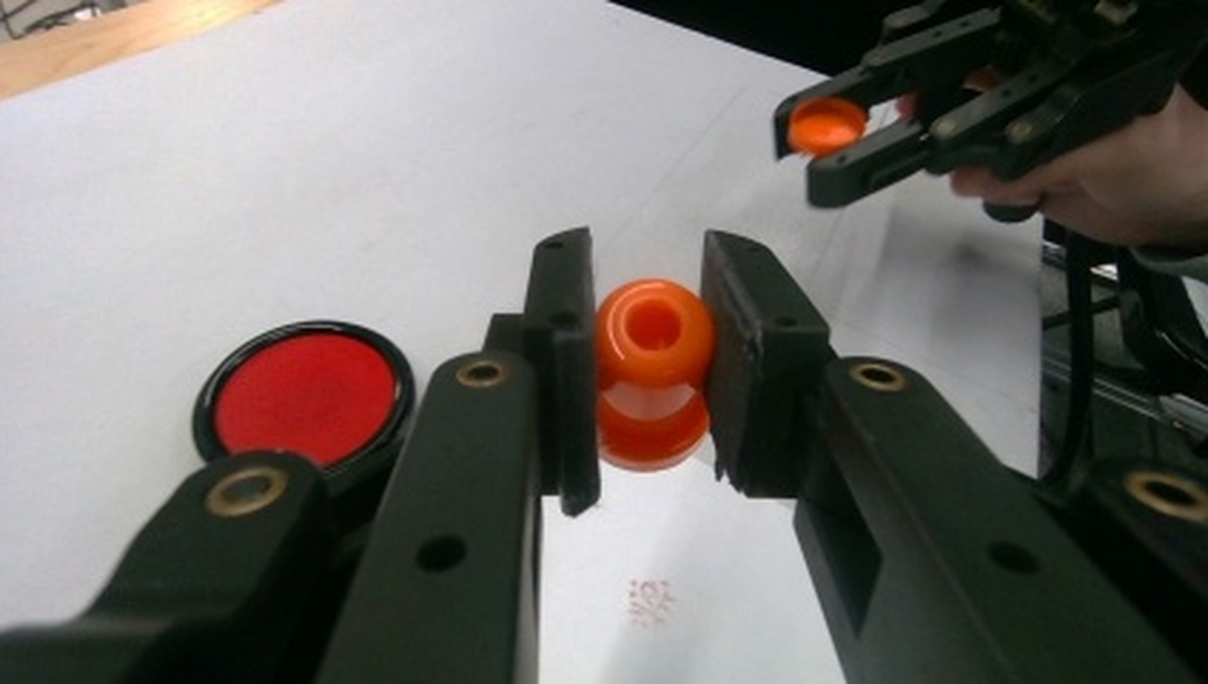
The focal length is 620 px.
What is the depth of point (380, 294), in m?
0.25
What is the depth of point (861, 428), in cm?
6.6
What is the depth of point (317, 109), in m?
0.34
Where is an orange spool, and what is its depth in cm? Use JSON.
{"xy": [651, 317], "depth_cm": 10.0}
